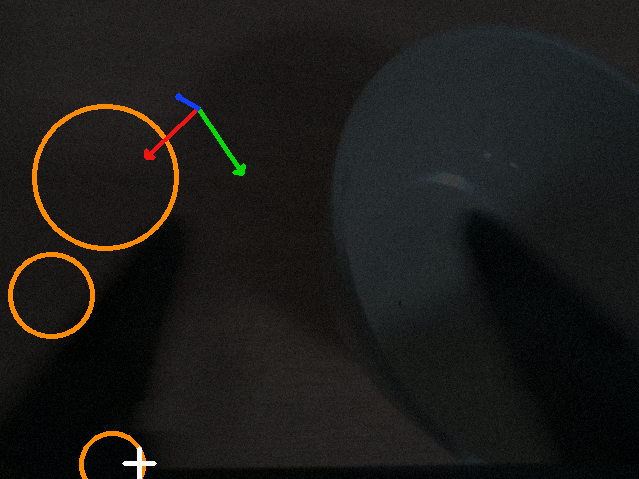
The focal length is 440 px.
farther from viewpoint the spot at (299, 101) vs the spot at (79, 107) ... the spot at (299, 101)
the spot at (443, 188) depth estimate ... 7in
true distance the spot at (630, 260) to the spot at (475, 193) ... 2in
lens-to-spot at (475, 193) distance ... 7in
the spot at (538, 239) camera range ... 7in
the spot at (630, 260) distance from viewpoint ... 6in
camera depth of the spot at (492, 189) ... 7in
